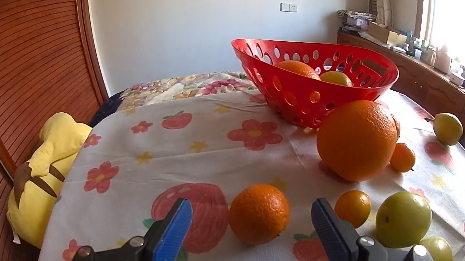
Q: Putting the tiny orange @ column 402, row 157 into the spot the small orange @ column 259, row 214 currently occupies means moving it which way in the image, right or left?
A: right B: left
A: B
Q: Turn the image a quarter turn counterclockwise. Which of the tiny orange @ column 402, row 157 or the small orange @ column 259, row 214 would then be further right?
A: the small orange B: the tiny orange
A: A
